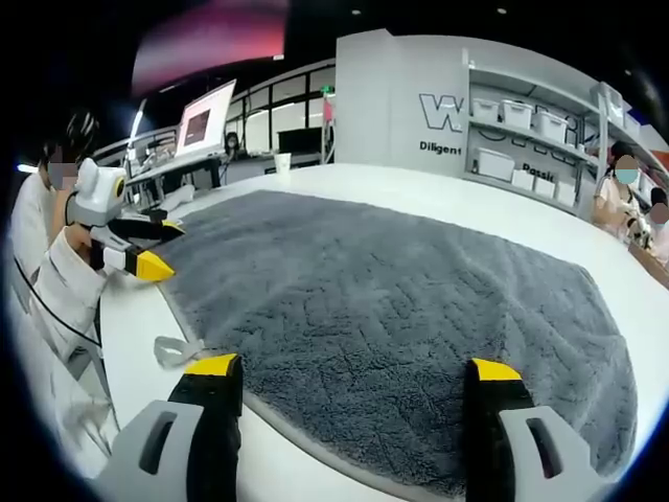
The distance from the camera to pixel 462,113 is 1.902 metres.
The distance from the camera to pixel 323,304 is 0.158 metres.
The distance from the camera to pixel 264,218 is 0.330 metres.
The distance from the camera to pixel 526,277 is 0.185 metres.
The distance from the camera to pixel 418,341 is 0.127 metres.
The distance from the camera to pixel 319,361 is 0.115 metres.
